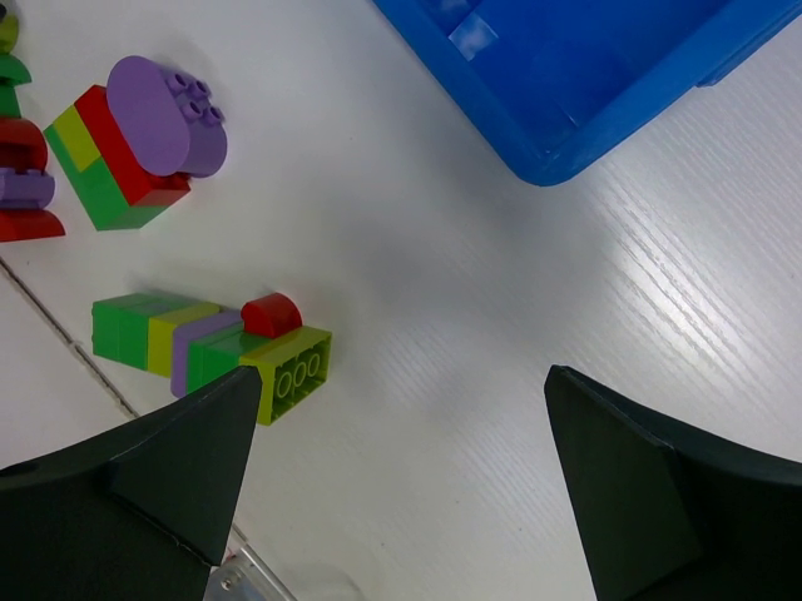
[INFO] range to the bright blue plastic tray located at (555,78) from gripper tips: 6.4 inches
[INFO] the yellow-green brick located at (70,128) horizontal side vs hand: Left
